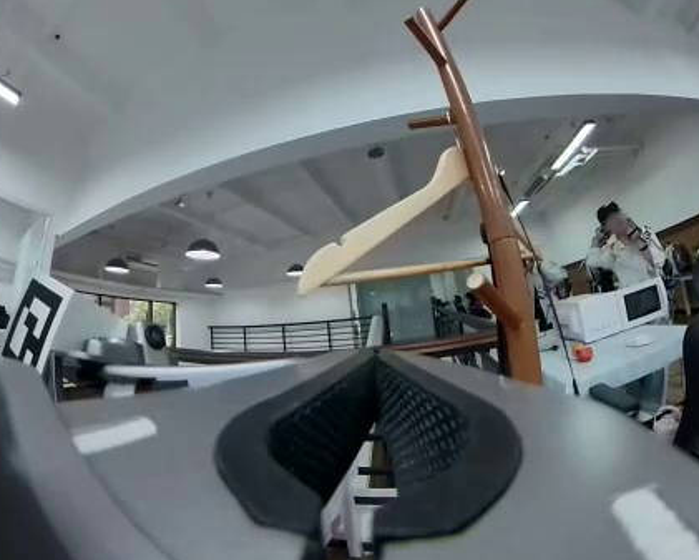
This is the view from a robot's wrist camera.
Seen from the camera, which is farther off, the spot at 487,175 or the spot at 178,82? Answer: the spot at 178,82
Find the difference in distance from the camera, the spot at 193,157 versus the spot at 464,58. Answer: 54 cm
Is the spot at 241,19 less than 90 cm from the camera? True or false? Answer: false
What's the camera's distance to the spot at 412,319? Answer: 625 cm
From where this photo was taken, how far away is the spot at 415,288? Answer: 626 cm
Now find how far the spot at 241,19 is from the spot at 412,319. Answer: 635 cm
